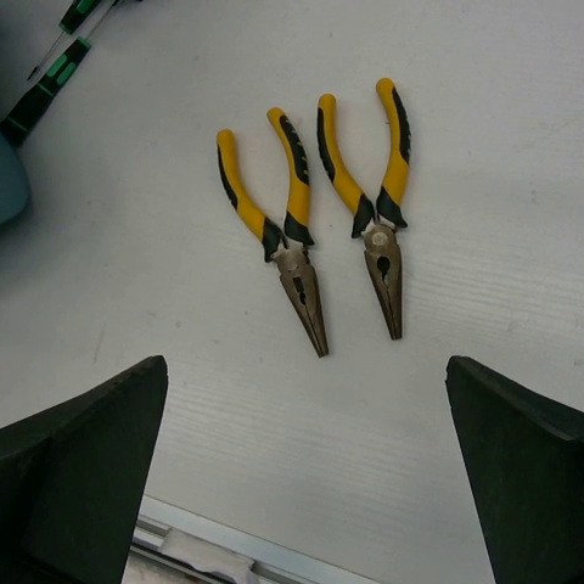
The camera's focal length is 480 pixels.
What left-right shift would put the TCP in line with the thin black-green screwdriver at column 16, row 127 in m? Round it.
left 0.23 m
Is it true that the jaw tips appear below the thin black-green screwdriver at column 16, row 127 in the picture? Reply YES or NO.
YES
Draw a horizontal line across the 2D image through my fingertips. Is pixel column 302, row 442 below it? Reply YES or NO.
YES
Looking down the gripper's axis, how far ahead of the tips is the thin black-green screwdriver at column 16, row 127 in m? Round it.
0.26 m
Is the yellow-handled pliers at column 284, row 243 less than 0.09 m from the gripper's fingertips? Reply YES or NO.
NO
